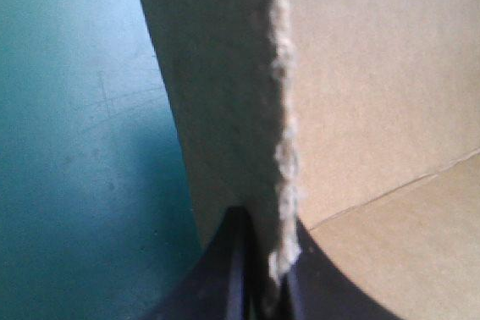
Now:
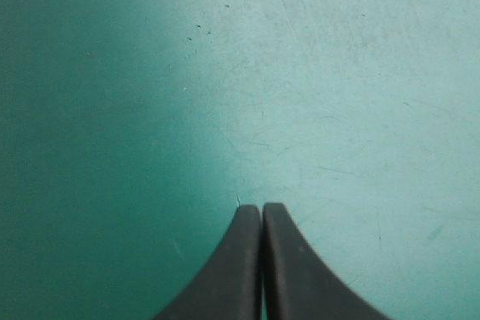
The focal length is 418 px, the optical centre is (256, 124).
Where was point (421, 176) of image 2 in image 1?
out of view
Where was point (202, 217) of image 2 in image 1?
out of view
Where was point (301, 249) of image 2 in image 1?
on the gripper
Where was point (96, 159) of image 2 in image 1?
out of view
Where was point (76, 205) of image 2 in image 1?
out of view
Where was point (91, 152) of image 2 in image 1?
out of view
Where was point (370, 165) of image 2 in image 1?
out of view
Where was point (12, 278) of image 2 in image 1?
out of view
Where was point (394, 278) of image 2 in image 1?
out of view
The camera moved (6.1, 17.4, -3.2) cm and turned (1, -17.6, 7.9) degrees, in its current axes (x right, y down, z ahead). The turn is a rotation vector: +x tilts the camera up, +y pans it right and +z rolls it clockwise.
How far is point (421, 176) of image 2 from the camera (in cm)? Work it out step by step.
Same point in image 1: out of view, so can't triangulate
Depth by eye: about 31.4 cm
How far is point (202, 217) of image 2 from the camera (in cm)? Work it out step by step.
Same point in image 1: out of view, so can't triangulate
Depth by eye: about 30.2 cm
